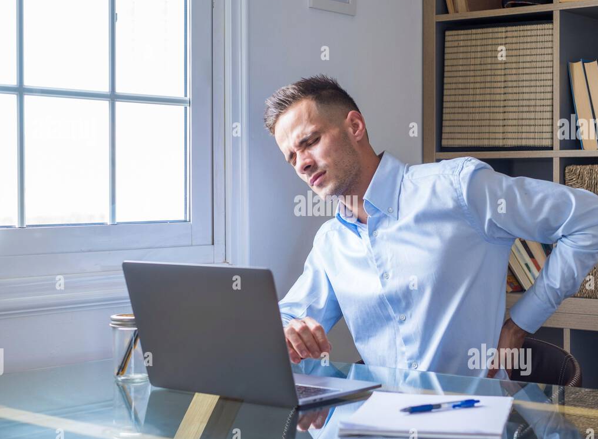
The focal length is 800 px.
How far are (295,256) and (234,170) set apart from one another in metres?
0.32

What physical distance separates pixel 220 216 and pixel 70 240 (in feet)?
1.46

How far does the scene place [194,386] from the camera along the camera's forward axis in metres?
1.30

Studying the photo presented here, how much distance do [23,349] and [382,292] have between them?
79cm

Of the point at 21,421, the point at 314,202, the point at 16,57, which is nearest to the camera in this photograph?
the point at 21,421

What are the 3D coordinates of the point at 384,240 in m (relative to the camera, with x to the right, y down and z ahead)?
(0.20, 0.05, 1.88)

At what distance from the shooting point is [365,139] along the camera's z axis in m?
1.99

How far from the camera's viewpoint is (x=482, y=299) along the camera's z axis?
72.4 inches

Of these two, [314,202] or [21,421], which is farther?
[314,202]

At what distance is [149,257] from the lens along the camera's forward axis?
2.00 metres

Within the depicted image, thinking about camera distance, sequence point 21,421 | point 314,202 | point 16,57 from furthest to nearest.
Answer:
point 314,202, point 16,57, point 21,421

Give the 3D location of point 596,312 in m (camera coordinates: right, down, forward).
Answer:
(0.89, 0.28, 2.37)

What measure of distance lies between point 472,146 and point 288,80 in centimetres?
72

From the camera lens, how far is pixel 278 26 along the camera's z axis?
2224 millimetres

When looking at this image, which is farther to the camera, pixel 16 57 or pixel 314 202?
pixel 314 202

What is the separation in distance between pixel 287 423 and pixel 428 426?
197mm

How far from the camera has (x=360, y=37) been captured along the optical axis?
8.09 ft

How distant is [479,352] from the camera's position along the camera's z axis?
6.06 feet

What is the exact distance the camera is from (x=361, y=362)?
2353mm

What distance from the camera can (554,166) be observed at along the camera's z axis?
2467mm

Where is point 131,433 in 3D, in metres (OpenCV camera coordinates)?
(-0.23, 0.29, 1.09)

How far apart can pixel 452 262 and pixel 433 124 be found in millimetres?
938

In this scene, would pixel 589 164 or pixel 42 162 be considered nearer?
pixel 42 162
